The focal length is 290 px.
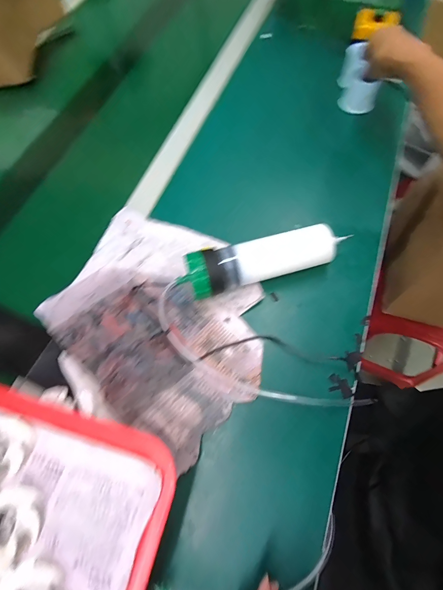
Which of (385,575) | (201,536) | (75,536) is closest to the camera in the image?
(75,536)

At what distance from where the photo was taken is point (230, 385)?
0.348 m

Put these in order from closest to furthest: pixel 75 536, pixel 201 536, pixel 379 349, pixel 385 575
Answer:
pixel 75 536, pixel 201 536, pixel 385 575, pixel 379 349

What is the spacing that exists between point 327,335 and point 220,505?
0.233m

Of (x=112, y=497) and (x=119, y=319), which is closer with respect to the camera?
(x=112, y=497)

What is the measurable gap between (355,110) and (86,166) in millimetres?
615

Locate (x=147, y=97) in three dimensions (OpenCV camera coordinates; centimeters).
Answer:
(-27.0, -72.8, 113.4)

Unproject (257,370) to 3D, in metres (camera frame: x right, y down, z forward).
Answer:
(0.044, 0.092, 0.352)

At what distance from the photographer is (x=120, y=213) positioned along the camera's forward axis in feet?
1.508

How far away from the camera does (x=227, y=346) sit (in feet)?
1.206

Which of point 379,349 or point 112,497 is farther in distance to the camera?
point 379,349

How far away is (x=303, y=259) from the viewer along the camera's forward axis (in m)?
0.384

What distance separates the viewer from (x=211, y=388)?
0.347 meters

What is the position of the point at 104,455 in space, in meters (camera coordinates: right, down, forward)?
(-0.098, 0.136, 0.247)

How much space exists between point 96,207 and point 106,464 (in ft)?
2.312

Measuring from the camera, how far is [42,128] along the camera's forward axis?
63.5 cm

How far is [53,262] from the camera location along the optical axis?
73.8 cm

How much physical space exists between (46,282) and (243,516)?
66.3 cm

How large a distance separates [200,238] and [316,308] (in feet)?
0.629

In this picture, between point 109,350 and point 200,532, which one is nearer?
point 200,532

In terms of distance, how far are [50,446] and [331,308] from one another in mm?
342

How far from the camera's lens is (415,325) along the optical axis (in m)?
0.670

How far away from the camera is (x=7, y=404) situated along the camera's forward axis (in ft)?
0.850
